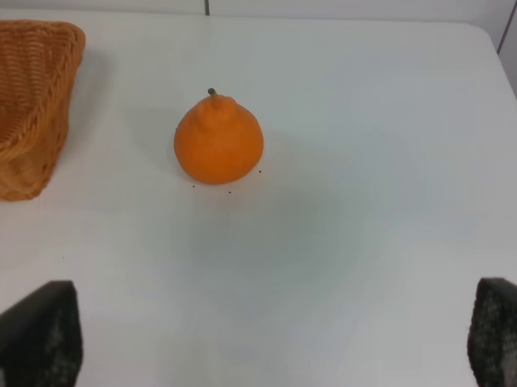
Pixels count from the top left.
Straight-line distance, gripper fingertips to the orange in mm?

340 millimetres.

